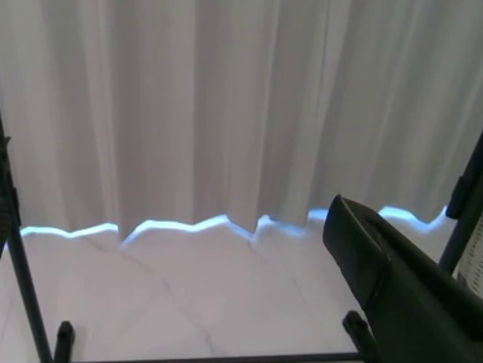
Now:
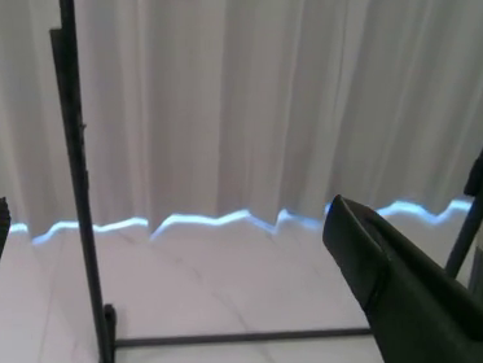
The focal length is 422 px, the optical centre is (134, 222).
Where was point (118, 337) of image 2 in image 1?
[73, 360]
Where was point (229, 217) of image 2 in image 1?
[207, 223]
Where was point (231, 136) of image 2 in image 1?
[206, 138]
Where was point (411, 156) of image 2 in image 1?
[402, 159]
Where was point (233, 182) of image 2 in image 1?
[210, 186]
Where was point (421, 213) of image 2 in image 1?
[412, 220]
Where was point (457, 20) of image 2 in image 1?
[453, 12]
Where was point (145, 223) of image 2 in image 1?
[116, 229]
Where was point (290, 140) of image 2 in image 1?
[270, 143]
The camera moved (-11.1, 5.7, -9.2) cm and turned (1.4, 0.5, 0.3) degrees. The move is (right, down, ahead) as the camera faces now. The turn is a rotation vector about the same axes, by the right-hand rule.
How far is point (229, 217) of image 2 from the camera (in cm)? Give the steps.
Same point in image 1: (207, 223)
Lens distortion: small
Corrected for the turn = (207, 223) rotated by (-1.4, -0.5, -0.3) degrees = (203, 233)
Shift in x = 203 - 229 = -26 px
Pixels from centre = 203 - 134 = 69 px
Depth = (focal length * move right - pixels from centre * move ahead) / shift = (422 * (-11.1) - 69 * (-9.2)) / (-26) = (-4684.2 - (-634.8)) / (-26) = -4049.4 / (-26) = 155.7 cm
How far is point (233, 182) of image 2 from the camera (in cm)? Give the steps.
Same point in image 1: (210, 186)
Lens distortion: small
Corrected for the turn = (210, 186) rotated by (-1.4, -0.5, -0.3) degrees = (206, 196)
Shift in x = 206 - 233 = -27 px
Pixels from centre = 206 - 134 = 72 px
Depth = (focal length * move right - pixels from centre * move ahead) / shift = (422 * (-11.1) - 72 * (-9.2)) / (-27) = (-4684.2 - (-662.4)) / (-27) = -4021.8 / (-27) = 149.0 cm
